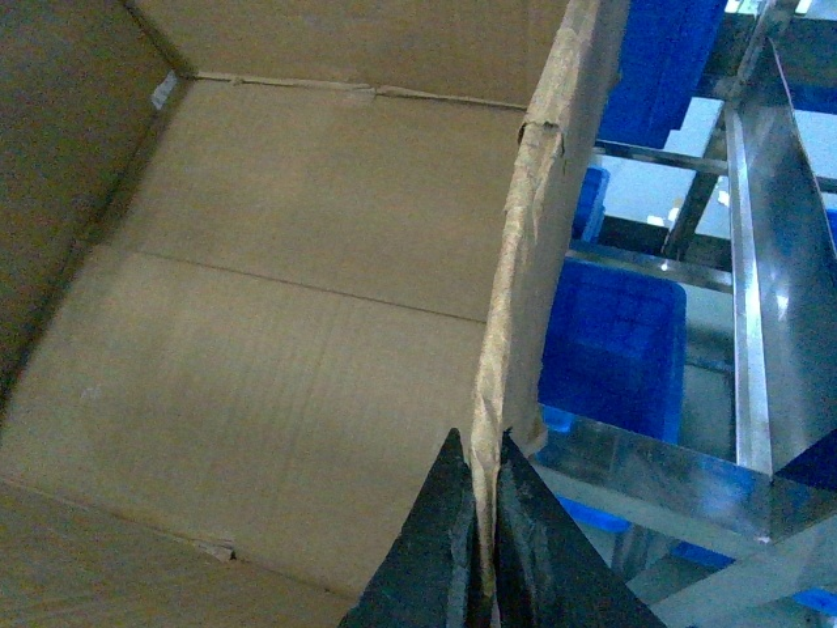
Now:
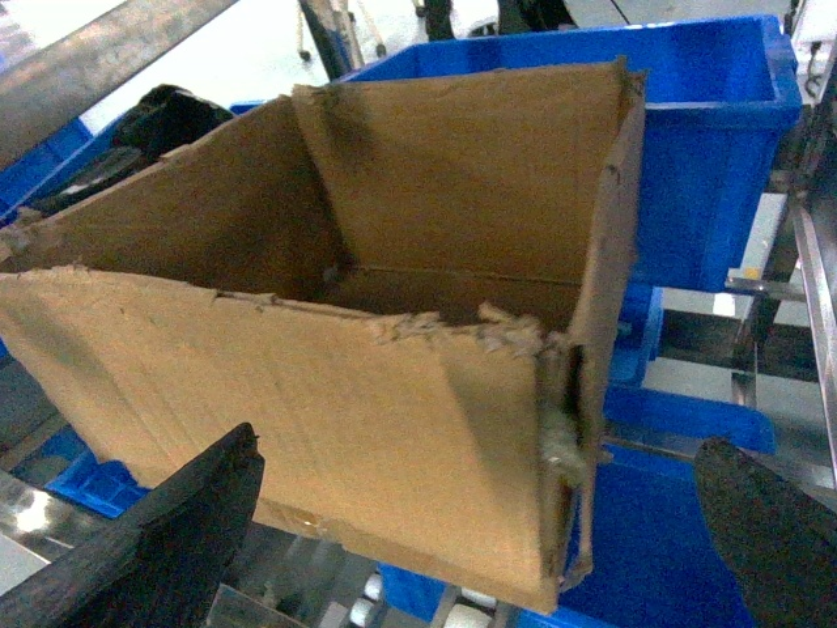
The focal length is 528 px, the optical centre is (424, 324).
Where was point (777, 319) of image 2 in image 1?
[699, 227]
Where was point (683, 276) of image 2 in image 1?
[634, 126]
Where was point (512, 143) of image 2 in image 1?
out of view
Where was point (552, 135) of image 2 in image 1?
out of view
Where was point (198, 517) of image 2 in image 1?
on the gripper
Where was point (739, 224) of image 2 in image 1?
[685, 80]
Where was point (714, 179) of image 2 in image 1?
[671, 33]
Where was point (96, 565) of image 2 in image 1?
on the gripper
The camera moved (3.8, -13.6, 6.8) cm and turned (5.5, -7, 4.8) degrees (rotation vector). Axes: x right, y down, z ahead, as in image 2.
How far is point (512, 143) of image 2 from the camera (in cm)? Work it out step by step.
Same point in image 1: out of view, so can't triangulate
Depth ≈ 43.9 cm
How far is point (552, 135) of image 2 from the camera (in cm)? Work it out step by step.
Same point in image 1: out of view, so can't triangulate
Depth ≈ 42.2 cm
